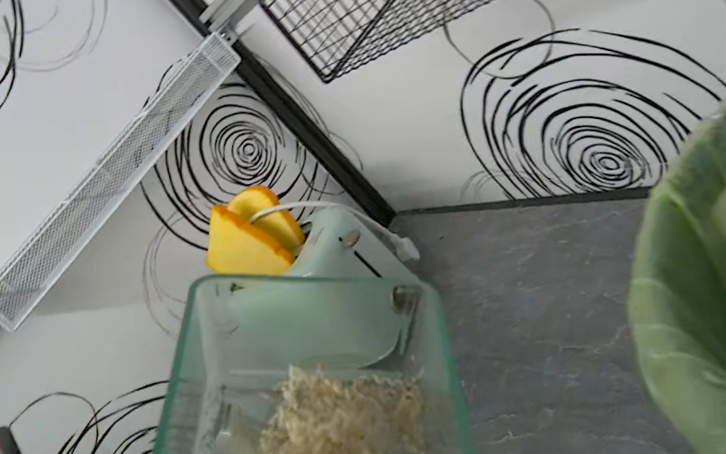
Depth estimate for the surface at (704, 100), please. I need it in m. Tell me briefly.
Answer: The distance between the lens and the surface at (704, 100) is 0.558 meters.
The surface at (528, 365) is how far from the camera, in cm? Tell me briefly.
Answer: Measured from the camera, the surface at (528, 365) is 58.4 centimeters away.
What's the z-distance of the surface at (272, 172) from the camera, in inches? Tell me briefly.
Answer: The range from the camera to the surface at (272, 172) is 37.4 inches.
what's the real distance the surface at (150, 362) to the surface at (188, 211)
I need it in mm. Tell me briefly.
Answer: The Euclidean distance from the surface at (150, 362) to the surface at (188, 211) measures 215 millimeters.
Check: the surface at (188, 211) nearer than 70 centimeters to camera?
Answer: no
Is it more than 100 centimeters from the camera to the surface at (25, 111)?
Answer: no
